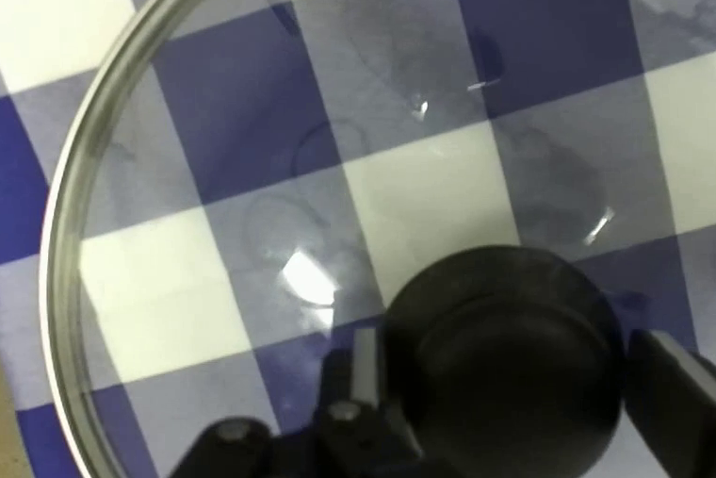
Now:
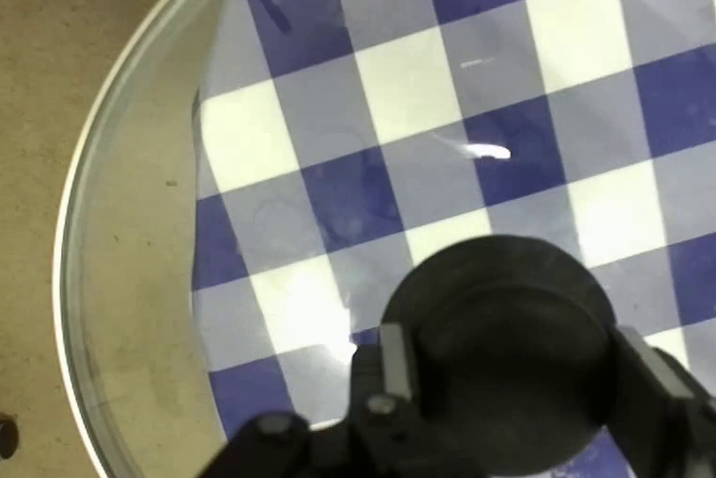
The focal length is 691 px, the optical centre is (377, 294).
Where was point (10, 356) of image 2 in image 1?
out of view
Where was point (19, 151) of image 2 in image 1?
out of view
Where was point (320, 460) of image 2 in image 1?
on the gripper
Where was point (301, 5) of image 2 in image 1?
out of view
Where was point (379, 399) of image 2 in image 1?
on the gripper
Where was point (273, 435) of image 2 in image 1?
on the gripper
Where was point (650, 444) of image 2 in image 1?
on the gripper
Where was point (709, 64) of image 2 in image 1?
out of view
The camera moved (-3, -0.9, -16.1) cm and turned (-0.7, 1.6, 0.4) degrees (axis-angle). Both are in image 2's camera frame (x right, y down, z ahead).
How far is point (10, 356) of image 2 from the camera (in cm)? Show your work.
Match in image 1: out of view, so can't triangulate
Depth ≈ 123.2 cm
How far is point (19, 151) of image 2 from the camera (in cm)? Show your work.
Match in image 1: out of view, so can't triangulate
Depth ≈ 114.0 cm
